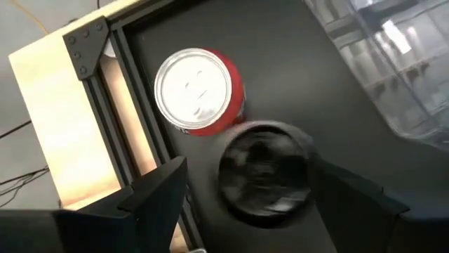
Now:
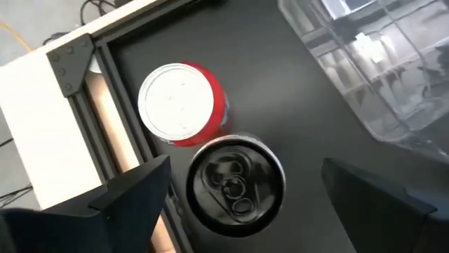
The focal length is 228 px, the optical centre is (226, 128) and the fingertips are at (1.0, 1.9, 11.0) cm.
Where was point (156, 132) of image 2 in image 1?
[171, 120]
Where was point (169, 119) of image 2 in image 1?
[185, 107]
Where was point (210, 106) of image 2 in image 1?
[228, 95]
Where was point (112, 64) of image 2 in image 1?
[127, 48]
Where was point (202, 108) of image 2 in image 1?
[219, 97]
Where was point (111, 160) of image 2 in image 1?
[124, 146]
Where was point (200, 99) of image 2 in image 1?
[217, 87]
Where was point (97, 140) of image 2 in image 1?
[110, 125]
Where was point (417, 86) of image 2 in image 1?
[441, 83]
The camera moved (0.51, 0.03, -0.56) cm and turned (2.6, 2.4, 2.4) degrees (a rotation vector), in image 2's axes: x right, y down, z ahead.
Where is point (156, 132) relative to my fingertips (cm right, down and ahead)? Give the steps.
Match in image 1: (171, 120)
Lens distortion: small
Corrected for the turn = (171, 120) rotated by (-2.6, -2.4, -2.4) degrees = (161, 133)
Parallax in x = 161 - 156 = 5 px, too small to triangulate
Estimated depth ~ 16.2 cm
Right of the camera = (x - centre x) * depth / focal length = (156 - 226) * 16.2 / 228 = -5.0 cm
Down from the camera = (y - centre y) * depth / focal length = (132 - 128) * 16.2 / 228 = 0.3 cm
Offset = (right, down, depth) - fingertips = (-5.0, 0.3, 16.2) - (1.0, 1.9, 11.0) = (-6.0, -1.6, 5.2) cm
Between the fingers? no
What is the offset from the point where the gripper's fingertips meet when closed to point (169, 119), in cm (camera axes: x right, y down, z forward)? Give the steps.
Match in image 1: (185, 107)
Lens distortion: small
Corrected for the turn = (185, 107) rotated by (-2.6, -2.4, -2.4) degrees = (175, 119)
Parallax in x = 175 - 169 = 6 px, too small to triangulate
Estimated depth ~ 16.0 cm
Right of the camera = (x - centre x) * depth / focal length = (169 - 226) * 16.0 / 228 = -4.0 cm
Down from the camera = (y - centre y) * depth / focal length = (119 - 128) * 16.0 / 228 = -0.6 cm
Offset = (right, down, depth) - fingertips = (-4.0, -0.6, 16.0) - (1.0, 1.9, 11.0) = (-5.0, -2.5, 5.0) cm
Between the fingers? no
